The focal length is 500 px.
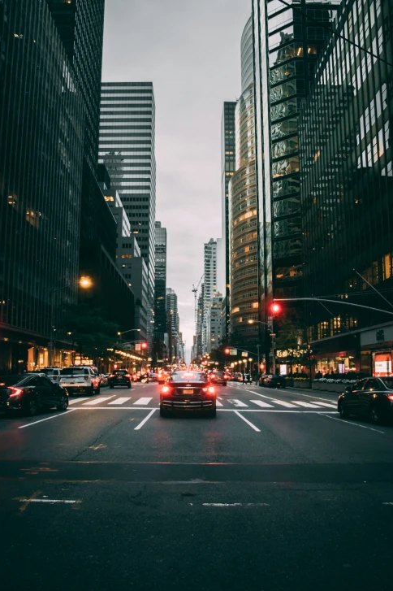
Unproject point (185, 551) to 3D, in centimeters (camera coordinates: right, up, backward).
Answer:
(-10, -233, -453)

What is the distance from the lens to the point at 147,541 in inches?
189

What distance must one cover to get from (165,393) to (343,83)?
45536 millimetres

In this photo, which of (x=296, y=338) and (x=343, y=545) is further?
(x=296, y=338)

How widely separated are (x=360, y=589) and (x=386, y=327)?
129 ft

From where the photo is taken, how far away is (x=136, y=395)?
31308 mm

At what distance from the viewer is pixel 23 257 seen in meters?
49.1

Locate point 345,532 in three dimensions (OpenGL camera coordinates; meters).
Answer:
(1.52, -2.42, -5.08)

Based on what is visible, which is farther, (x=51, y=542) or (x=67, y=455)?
(x=67, y=455)

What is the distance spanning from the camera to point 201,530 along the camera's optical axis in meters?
5.16

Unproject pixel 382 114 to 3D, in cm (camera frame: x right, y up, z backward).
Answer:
(1523, 1487, -4068)

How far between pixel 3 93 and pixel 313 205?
38.8 metres

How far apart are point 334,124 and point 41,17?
114 feet

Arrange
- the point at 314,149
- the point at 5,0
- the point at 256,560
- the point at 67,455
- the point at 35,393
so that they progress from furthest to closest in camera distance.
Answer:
1. the point at 314,149
2. the point at 5,0
3. the point at 35,393
4. the point at 67,455
5. the point at 256,560

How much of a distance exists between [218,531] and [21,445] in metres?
6.85

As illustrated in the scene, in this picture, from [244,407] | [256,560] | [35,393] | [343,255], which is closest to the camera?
[256,560]

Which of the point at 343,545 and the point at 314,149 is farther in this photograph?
the point at 314,149

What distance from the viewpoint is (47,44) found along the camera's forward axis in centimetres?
5803

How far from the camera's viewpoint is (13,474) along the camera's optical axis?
780 centimetres

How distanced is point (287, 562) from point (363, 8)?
51459 millimetres

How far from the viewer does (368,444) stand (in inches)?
452

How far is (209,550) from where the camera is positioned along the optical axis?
456cm

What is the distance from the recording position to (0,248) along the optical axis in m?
43.0
